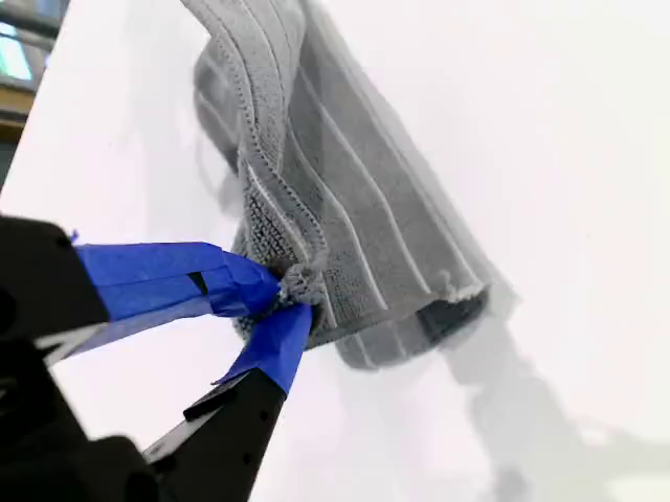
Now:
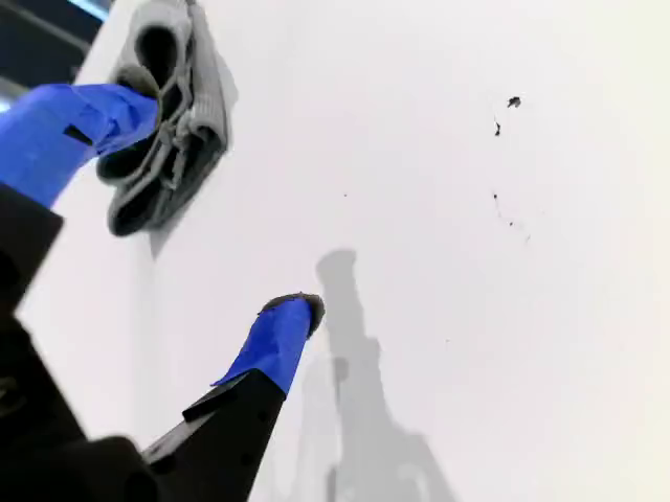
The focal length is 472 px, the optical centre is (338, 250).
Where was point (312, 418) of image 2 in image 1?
[638, 436]
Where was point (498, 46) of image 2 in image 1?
out of view
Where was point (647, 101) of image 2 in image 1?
out of view
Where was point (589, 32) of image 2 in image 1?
out of view
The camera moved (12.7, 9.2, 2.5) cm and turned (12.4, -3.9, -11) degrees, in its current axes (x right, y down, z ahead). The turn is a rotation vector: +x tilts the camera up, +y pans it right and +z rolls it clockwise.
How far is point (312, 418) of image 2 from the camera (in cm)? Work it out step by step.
In image 1: (638, 436)
Lens distortion: small
With the camera's turn undone = (638, 436) rotated by (-12.4, 3.9, 11) degrees = (671, 652)
Disparity in x = 671 - 312 = 359 px
Pixels from centre = 671 - 338 = 333 px
Depth = (focal length * move right - pixels from centre * move ahead) / disparity = (472 * 12.7 - 333 * 2.5) / 359 = (5994.4 - 832.5) / 359 = 5161.9 / 359 = 14.4 cm
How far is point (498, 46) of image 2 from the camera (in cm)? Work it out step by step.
In image 1: out of view, so can't triangulate
Depth ~ 13.6 cm
